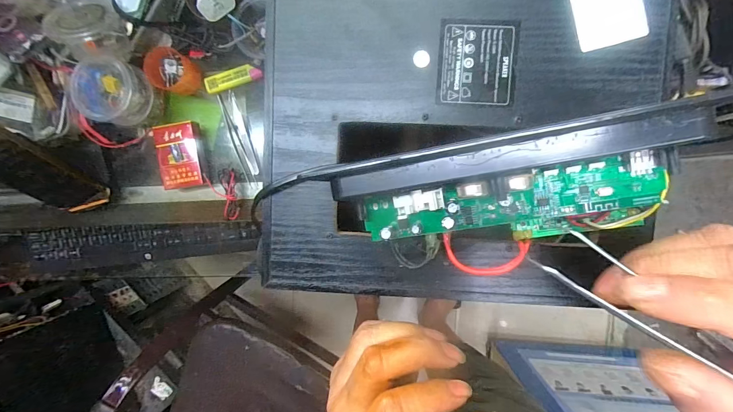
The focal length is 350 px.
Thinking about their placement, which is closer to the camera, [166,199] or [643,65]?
[643,65]

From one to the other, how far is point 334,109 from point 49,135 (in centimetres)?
45.7

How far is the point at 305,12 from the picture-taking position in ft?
0.749

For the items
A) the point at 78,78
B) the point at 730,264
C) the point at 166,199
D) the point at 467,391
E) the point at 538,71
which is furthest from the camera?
the point at 166,199

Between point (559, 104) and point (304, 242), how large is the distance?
18.6 centimetres

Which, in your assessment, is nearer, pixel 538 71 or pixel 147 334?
pixel 538 71

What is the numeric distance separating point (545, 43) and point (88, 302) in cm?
116.4

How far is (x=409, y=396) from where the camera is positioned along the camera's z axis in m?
0.187

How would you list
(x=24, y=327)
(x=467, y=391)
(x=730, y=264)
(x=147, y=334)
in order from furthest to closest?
(x=147, y=334)
(x=24, y=327)
(x=467, y=391)
(x=730, y=264)

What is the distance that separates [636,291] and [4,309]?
3.676 feet

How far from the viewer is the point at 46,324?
32.46 inches

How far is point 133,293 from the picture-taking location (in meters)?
1.070

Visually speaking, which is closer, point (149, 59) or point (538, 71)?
point (538, 71)

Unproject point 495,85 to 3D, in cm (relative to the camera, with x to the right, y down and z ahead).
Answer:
(8.2, -7.6, 22.3)

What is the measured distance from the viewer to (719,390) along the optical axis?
0.126 metres

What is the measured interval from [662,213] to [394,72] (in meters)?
1.725

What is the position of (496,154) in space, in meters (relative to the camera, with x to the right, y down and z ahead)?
(0.059, -0.023, 0.160)

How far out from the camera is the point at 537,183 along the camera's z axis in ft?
0.615

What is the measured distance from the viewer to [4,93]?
421 millimetres

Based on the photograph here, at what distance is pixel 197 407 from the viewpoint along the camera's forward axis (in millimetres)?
910

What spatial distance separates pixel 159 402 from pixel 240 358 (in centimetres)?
29.7

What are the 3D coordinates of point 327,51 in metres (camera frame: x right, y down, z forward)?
(-0.025, -0.101, 0.229)

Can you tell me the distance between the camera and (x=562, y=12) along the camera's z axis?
217 mm
